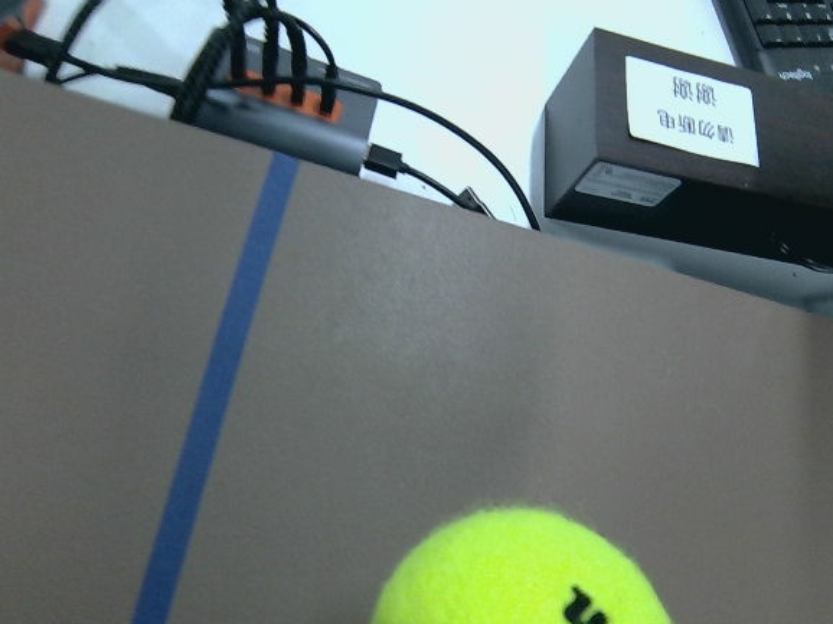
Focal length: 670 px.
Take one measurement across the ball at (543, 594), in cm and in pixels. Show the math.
True size: about 5.3 cm
Edges: (381, 594), (656, 594)
Size in the image = 656 - 381 = 275 px
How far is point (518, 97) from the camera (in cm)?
41.9
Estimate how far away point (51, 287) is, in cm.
21.9
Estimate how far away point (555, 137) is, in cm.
39.4
